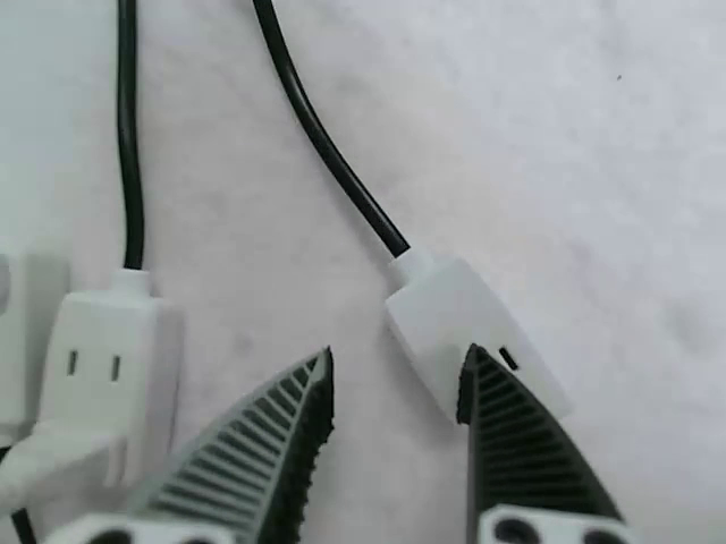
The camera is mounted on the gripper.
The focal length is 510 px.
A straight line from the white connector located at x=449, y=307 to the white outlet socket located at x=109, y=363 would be nine centimetres long.
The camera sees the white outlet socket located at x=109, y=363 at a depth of fourteen centimetres.
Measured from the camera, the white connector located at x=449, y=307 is fourteen centimetres away.
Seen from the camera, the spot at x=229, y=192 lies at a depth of fifteen centimetres.
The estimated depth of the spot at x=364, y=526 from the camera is fifteen centimetres.
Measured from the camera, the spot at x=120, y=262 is fifteen centimetres away.
